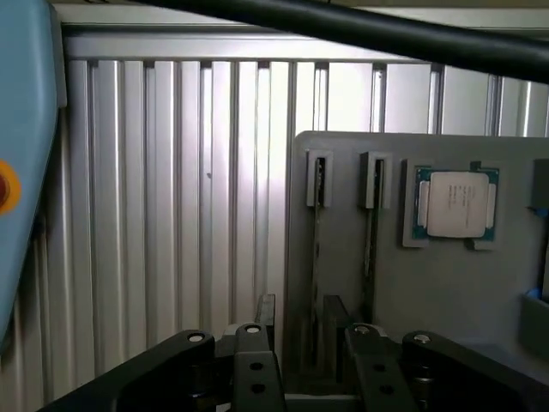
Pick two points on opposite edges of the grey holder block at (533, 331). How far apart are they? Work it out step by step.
Real size ≈ 3.7 cm
Edge pixels: (533, 298), (533, 354)
Apparent size = 354 − 298 = 56 px
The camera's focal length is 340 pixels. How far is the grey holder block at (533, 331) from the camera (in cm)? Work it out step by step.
Distance = focal length × real size / apparent size = 340 × 3.7 / 56 = 22.5 cm
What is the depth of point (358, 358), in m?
0.090
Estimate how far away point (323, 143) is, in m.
0.229
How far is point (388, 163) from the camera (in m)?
0.206
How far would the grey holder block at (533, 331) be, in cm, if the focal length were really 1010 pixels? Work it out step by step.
Distance = focal length × real size / apparent size = 1010 × 3.7 / 56 = 66.7 cm
